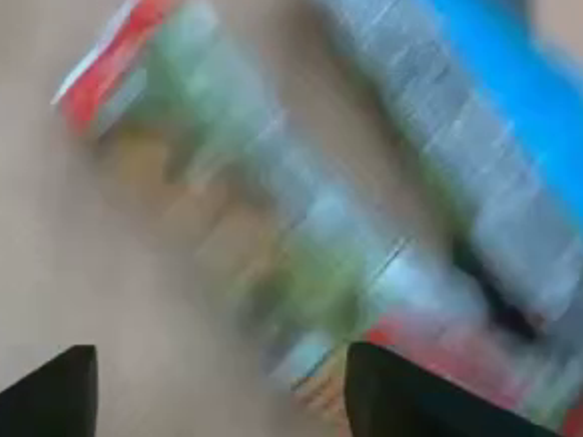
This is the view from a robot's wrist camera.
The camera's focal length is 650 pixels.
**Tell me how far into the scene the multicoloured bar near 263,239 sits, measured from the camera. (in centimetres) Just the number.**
13.6

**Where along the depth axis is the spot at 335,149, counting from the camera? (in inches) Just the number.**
6.5

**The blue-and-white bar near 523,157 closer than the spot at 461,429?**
No

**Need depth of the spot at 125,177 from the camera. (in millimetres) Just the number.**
143

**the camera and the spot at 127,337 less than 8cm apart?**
No

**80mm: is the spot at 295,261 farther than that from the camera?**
Yes

